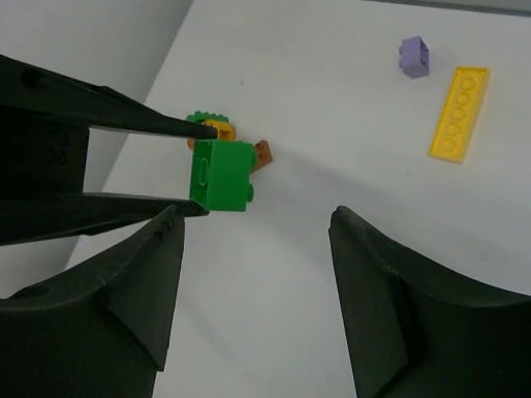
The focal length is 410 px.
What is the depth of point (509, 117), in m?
0.371
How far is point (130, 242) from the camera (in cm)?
10.7
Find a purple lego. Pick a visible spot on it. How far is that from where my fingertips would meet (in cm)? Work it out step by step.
Where the fingertips would meet: at (256, 216), depth ~ 14.9 cm
Purple lego: at (414, 52), depth ~ 41.6 cm
Forward = object depth - fingertip depth = 41.6 - 14.9 = 26.7 cm
Right of the fingertips ~ 15.9 cm
Down from the fingertips ~ -12.7 cm
Total distance = sqrt(forward**2 + right**2 + down**2) = sqrt(26.7**2 + 15.9**2 + (-12.7)**2) = 33.6 cm
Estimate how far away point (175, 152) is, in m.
0.667
